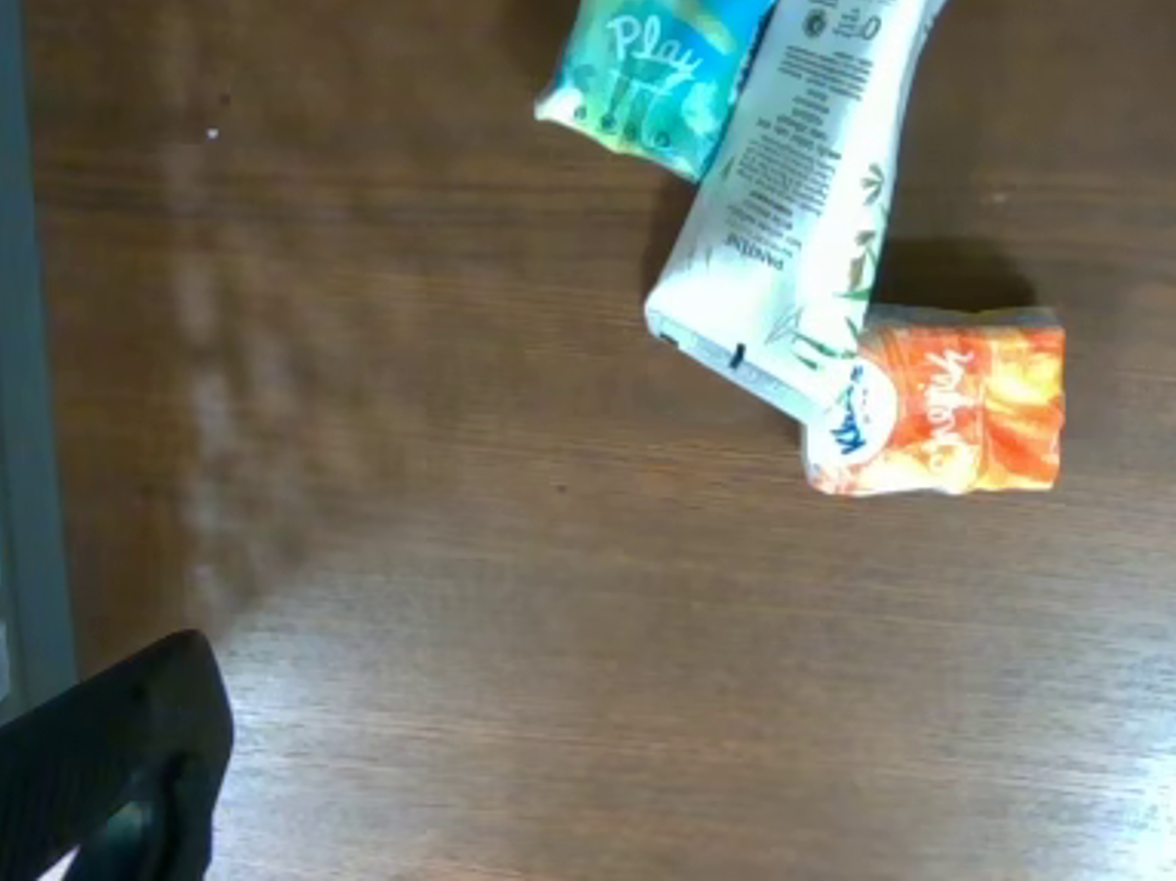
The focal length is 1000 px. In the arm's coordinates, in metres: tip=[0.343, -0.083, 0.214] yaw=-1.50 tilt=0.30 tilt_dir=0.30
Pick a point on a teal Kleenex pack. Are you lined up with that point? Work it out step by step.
Teal Kleenex pack: pixel (670, 26)
Spot straight below the gripper: (768, 344)
Error right in the picture ≈ -0.028 m
Error up in the picture ≈ 0.086 m
Picture right, in the arm's axes = (cos(yaw), sin(yaw)) = (cos(-1.50), sin(-1.50)) = (0.071, -0.997)
Picture up, in the arm's axes = (-sin(yaw), cos(yaw)) = (0.997, 0.071)
Move = error right × picture right + error up × picture up = -0.028 × (0.071, -0.997) + 0.086 × (0.997, 0.071) = (0.084, 0.034) m
New position = tip + move = (0.343, -0.083) + (0.084, 0.034) = (0.427, -0.049) m
Length of the move = √(0.084² + 0.034²) = 0.091 m
Lined up (within 0.02 m)? 0.091 ≥ 0.02, so no
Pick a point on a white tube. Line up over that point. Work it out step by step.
White tube: pixel (848, 84)
Spot straight below the gripper: (768, 344)
Error right in the picture ≈ 0.019 m
Error up in the picture ≈ 0.071 m
Picture right, in the arm's axes = (cos(yaw), sin(yaw)) = (cos(-1.50), sin(-1.50)) = (0.071, -0.997)
Picture up, in the arm's axes = (-sin(yaw), cos(yaw)) = (0.997, 0.071)
Move = error right × picture right + error up × picture up = 0.019 × (0.071, -0.997) + 0.071 × (0.997, 0.071) = (0.072, -0.014) m
New position = tip + move = (0.343, -0.083) + (0.072, -0.014) = (0.415, -0.097) m
Length of the move = √(0.072² + (-0.014)²) = 0.073 m
Lined up already (within 0.02 m)? 0.073 ≥ 0.02, so no
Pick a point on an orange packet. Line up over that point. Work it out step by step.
Orange packet: pixel (947, 403)
Spot straight below the gripper: (768, 344)
Error right in the picture ≈ 0.052 m
Error up in the picture ≈ -0.018 m
Picture right, in the arm's axes = (cos(yaw), sin(yaw)) = (cos(-1.50), sin(-1.50)) = (0.071, -0.997)
Picture up, in the arm's axes = (-sin(yaw), cos(yaw)) = (0.997, 0.071)
Move = error right × picture right + error up × picture up = 0.052 × (0.071, -0.997) + (-0.018) × (0.997, 0.071) = (-0.014, -0.053) m
New position = tip + move = (0.343, -0.083) + (-0.014, -0.053) = (0.329, -0.136) m
Length of the move = √((-0.014)² + (-0.053)²) = 0.055 m
Lined up already (within 0.02 m)? 0.055 ≥ 0.02, so no
